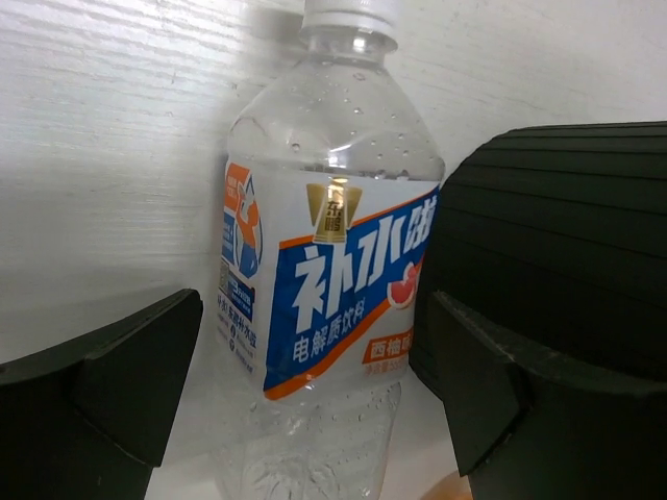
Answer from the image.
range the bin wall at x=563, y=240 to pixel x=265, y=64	13.2 cm.
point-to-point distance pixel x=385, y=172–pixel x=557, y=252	8.8 cm.
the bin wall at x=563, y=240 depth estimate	15.8 cm.
